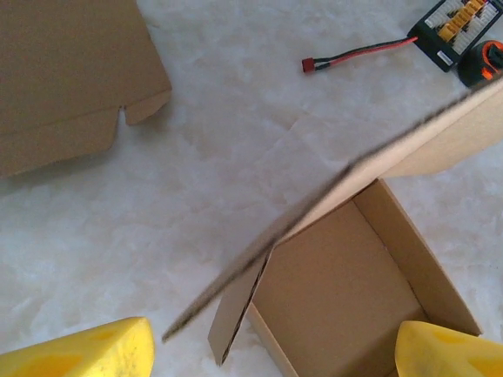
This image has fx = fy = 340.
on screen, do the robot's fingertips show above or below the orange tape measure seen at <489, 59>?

The robot's fingertips appear below the orange tape measure seen at <489, 59> in the image.

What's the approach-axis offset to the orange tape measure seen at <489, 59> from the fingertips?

The orange tape measure seen at <489, 59> is 34.6 cm ahead.

